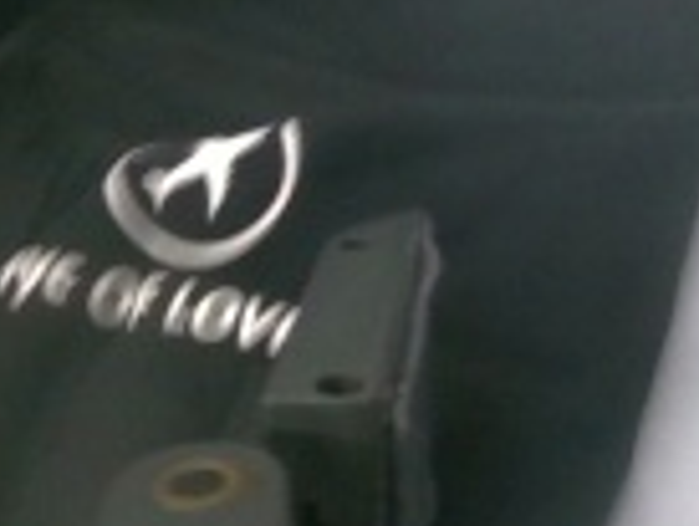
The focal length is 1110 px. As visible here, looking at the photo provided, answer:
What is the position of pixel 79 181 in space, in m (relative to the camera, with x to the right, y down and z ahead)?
(-0.040, -0.013, 0.175)

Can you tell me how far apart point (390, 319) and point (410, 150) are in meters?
0.072

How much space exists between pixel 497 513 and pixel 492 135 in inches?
2.11

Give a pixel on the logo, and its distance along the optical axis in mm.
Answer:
(186, 201), 165 mm

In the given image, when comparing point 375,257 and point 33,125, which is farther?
point 33,125

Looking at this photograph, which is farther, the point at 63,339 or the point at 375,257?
the point at 63,339

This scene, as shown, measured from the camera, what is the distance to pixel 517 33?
0.518 ft

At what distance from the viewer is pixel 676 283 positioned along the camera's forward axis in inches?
4.77

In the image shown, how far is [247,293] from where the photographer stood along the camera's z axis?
0.486 ft

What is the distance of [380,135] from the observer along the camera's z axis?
15.7cm

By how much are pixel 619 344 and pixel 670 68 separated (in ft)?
0.138

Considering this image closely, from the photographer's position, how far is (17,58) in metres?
0.190

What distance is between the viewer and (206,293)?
5.96 inches

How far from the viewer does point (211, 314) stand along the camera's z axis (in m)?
0.149

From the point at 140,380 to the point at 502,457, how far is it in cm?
5.1

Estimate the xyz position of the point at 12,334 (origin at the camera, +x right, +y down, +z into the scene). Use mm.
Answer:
(-46, 10, 163)

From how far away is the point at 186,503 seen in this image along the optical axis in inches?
2.70
